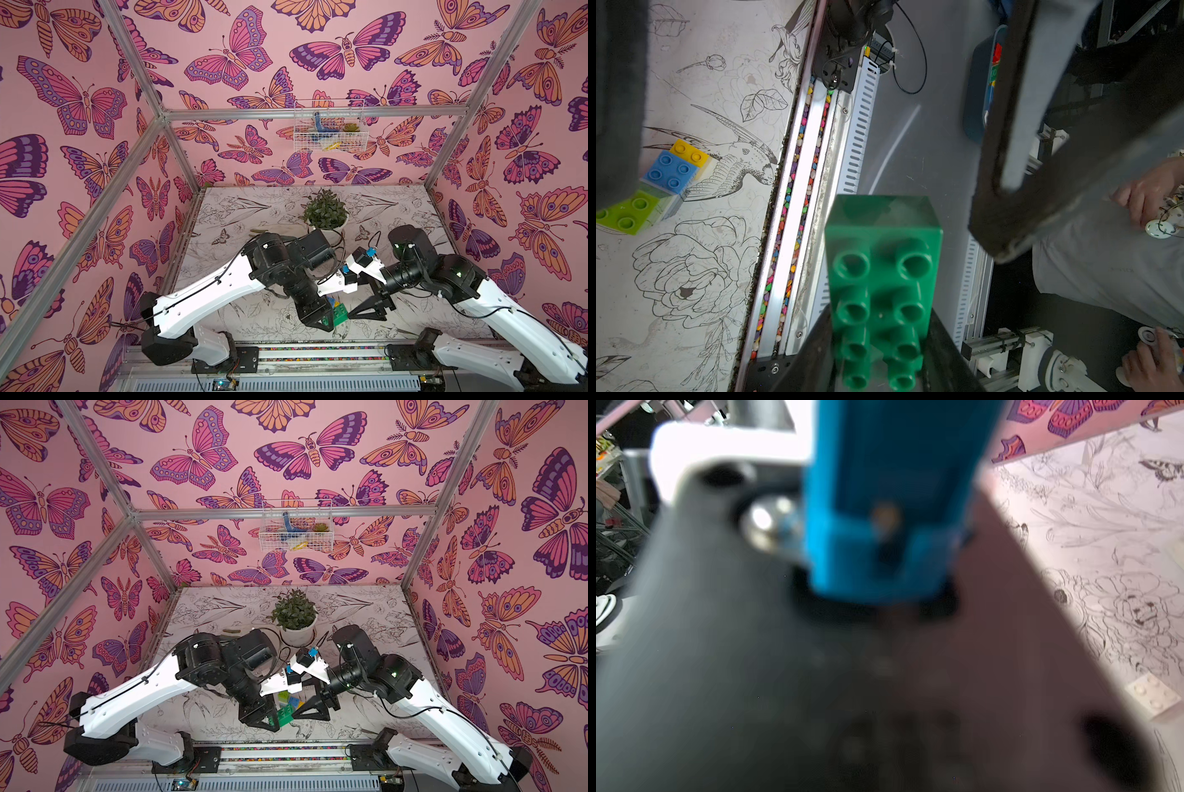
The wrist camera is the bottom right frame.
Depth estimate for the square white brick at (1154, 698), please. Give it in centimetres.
29.3 centimetres from the camera.
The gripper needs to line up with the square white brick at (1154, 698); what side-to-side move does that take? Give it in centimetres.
Maybe 30.5 centimetres to the right.
